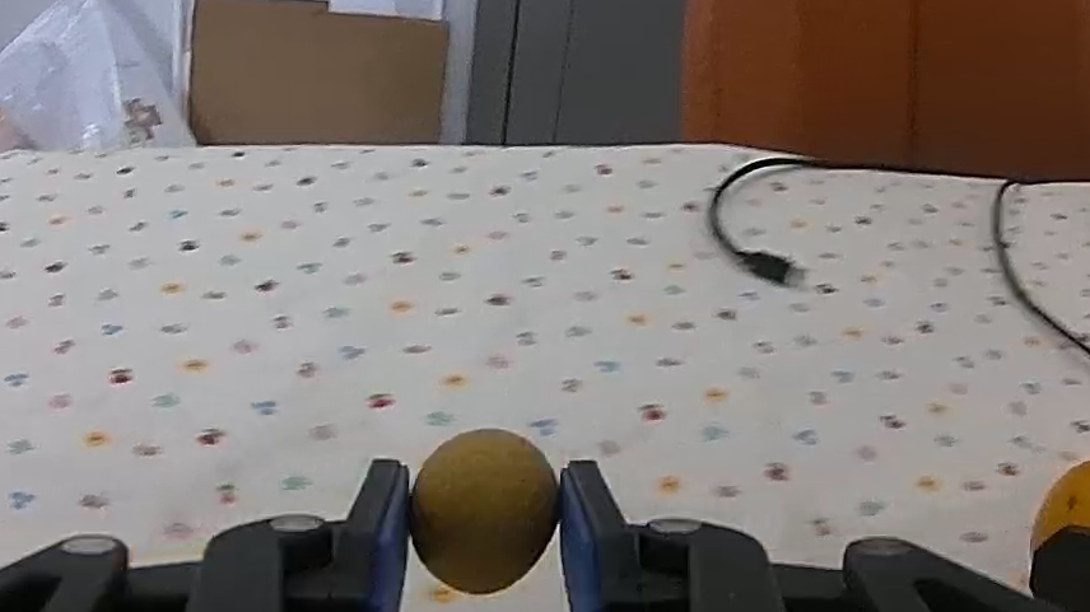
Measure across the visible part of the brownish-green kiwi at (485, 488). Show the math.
Real size ≈ 2.5 cm
Edge pixels: (485, 429), (485, 594)
Size in pixels = 594 - 429 = 165 px
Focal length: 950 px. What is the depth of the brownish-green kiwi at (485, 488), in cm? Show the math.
Depth = focal length * real size / size in pixels = 950 * 2.5 / 165 = 14.4 cm
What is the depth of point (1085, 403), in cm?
32.5
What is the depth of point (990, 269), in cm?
41.5
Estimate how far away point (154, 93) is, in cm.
148.8
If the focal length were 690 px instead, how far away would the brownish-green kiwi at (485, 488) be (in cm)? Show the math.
Depth = focal length * real size / size in pixels = 690 * 2.5 / 165 = 10.5 cm
